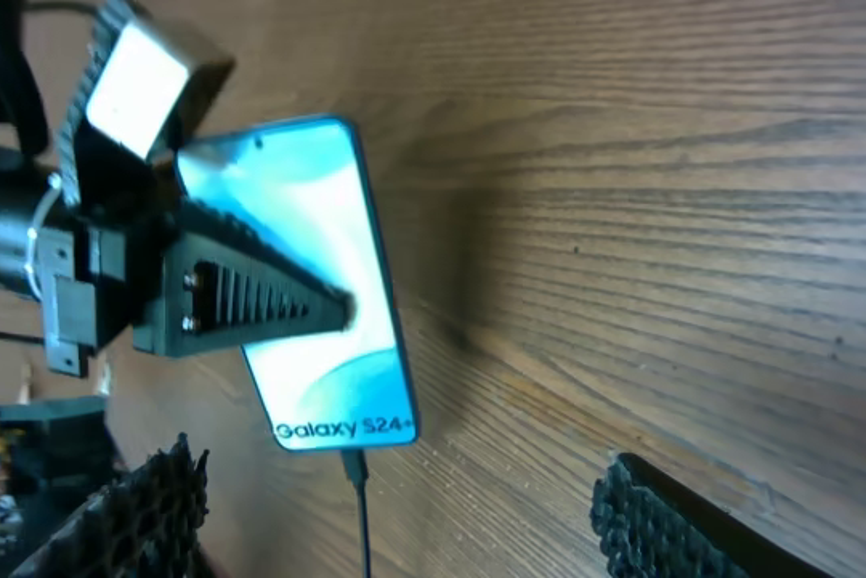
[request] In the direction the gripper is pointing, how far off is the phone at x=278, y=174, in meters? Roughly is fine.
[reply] The phone at x=278, y=174 is 0.13m ahead.
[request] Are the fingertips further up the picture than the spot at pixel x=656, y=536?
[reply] Yes.
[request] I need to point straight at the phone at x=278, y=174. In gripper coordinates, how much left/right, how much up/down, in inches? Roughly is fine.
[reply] It's 2in left and 1in up in the gripper's frame.
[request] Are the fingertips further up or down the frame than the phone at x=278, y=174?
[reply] The fingertips are further down in the frame.
